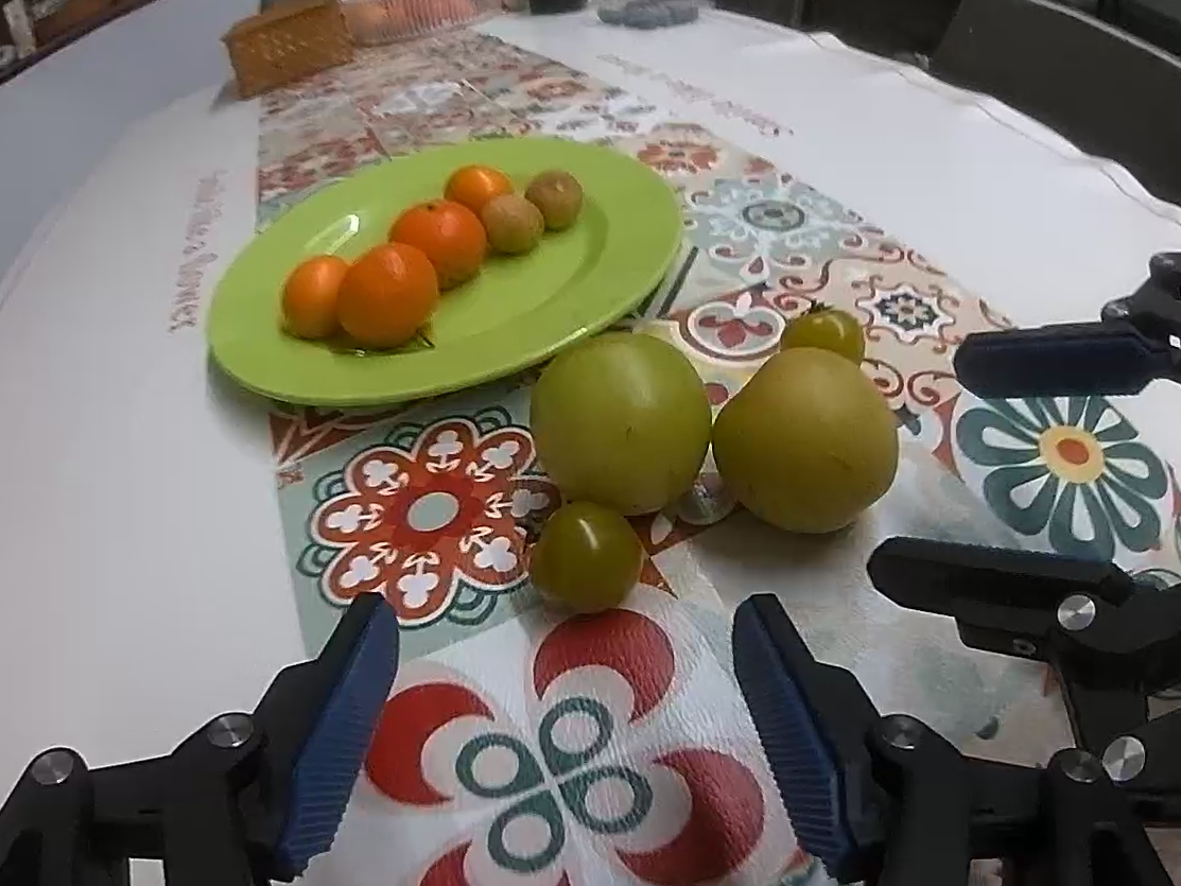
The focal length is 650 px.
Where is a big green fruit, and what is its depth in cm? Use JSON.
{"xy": [622, 418], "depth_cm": 15.9}
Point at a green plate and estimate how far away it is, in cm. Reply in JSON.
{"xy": [586, 274], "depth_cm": 26.2}
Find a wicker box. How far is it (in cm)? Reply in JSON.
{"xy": [297, 39], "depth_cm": 66.6}
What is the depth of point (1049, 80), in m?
0.38
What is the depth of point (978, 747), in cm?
12.4
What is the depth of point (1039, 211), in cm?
29.4
